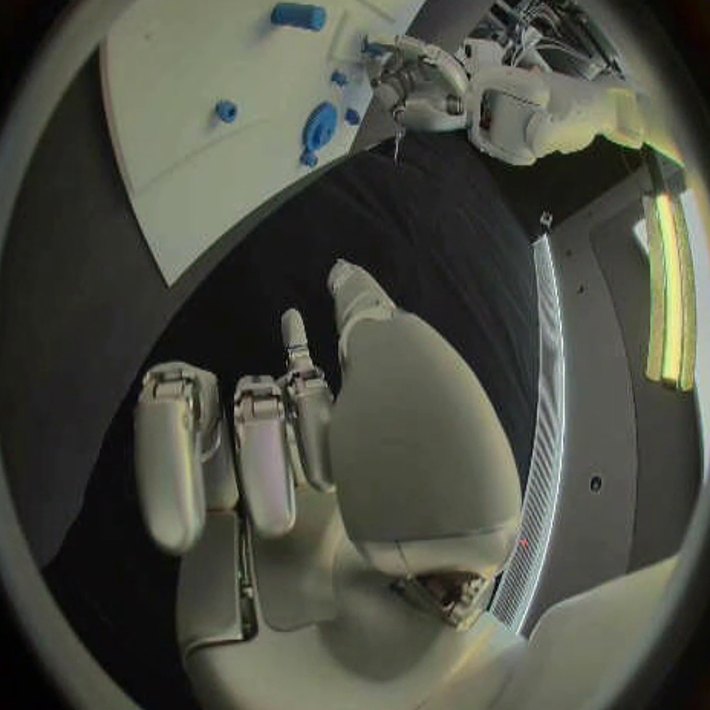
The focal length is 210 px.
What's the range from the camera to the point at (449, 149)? 141.7 centimetres.
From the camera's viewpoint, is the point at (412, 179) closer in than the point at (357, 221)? No.
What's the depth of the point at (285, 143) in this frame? 19.9 centimetres.
